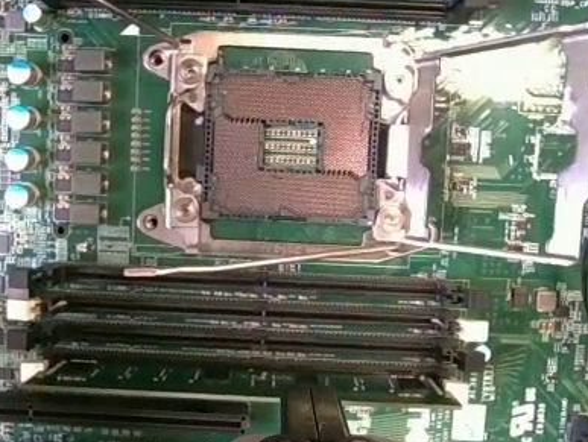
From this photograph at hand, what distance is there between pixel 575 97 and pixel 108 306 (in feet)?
0.513

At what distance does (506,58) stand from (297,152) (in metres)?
0.078

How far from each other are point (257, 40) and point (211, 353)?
0.109m

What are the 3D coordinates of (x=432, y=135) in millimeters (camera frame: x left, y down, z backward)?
(-47, -29, -207)

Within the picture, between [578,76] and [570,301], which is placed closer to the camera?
[578,76]

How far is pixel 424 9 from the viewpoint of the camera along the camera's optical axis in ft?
0.663

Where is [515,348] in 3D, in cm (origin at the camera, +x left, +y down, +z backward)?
(-7.8, 4.5, -21.3)

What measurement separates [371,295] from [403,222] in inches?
1.08

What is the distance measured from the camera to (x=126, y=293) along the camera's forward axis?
206 millimetres

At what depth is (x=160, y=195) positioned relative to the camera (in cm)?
20.6

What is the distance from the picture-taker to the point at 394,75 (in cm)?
20.3

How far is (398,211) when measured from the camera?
0.202 meters

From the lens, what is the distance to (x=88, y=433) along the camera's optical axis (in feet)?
0.692

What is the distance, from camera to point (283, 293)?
20.7 centimetres

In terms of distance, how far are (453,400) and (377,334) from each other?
0.033 m

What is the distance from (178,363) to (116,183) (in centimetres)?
6.7

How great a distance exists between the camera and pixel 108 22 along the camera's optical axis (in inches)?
7.97

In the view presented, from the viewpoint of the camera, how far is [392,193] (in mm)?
205

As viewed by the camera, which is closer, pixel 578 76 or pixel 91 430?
pixel 578 76

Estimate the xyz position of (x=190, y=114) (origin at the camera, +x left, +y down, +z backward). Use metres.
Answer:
(0.035, -0.036, -0.203)
